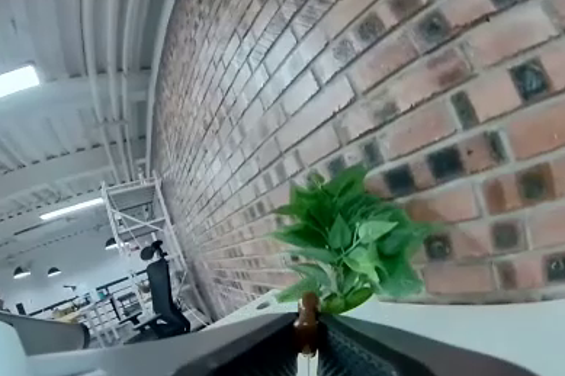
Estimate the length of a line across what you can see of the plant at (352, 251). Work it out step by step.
Physical size: about 19.4 cm
Endpoints: (345, 168), (358, 305)
Size in pixels = sqrt((358 - 345)^2 + (305 - 168)^2) = 138 px
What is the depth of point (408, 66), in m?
0.267
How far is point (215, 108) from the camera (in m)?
0.726
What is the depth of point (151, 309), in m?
1.769
